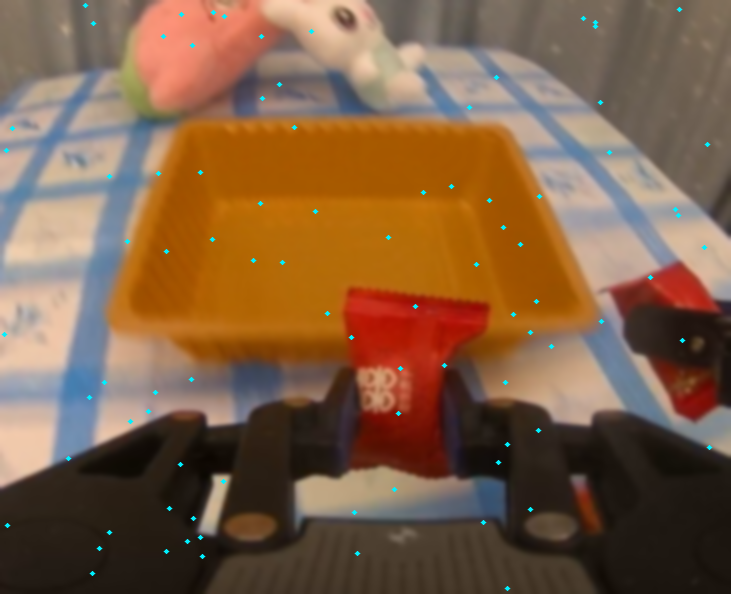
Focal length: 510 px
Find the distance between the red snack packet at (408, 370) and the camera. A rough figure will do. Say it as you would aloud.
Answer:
fourteen centimetres
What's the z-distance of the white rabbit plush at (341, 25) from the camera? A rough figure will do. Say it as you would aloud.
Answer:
forty-six centimetres
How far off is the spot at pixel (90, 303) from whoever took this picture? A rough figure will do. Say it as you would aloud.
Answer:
thirty-four centimetres
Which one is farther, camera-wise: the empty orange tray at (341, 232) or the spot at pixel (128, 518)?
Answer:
the empty orange tray at (341, 232)
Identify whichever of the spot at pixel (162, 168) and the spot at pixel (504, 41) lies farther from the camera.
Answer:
the spot at pixel (504, 41)
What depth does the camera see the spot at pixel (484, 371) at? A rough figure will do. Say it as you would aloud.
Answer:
thirty-two centimetres
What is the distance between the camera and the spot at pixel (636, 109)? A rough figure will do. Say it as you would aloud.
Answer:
one hundred two centimetres
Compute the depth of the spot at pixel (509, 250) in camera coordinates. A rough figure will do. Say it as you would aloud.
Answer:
thirty-six centimetres
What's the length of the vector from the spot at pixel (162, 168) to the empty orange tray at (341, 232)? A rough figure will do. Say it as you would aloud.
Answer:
fifteen centimetres
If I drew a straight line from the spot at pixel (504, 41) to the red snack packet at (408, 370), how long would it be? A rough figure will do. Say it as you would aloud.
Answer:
eighty-five centimetres
